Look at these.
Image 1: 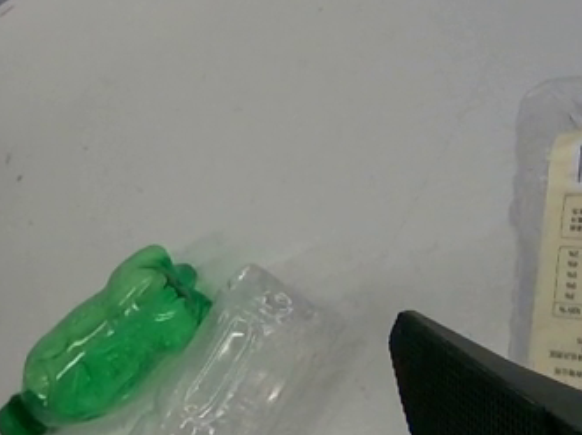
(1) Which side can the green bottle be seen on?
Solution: left
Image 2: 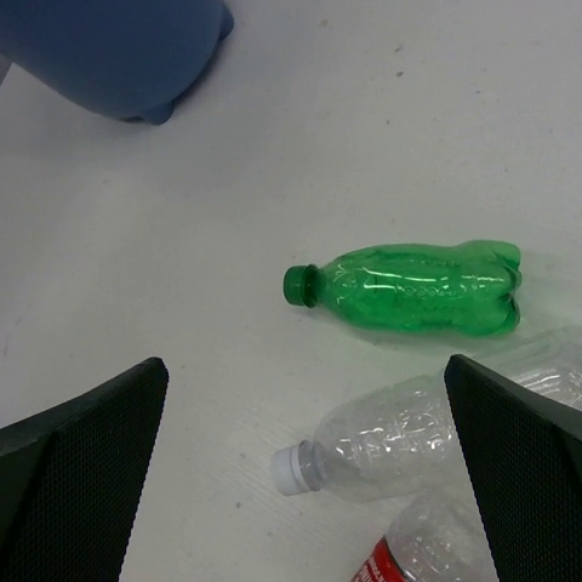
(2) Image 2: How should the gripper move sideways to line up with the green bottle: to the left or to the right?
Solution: right
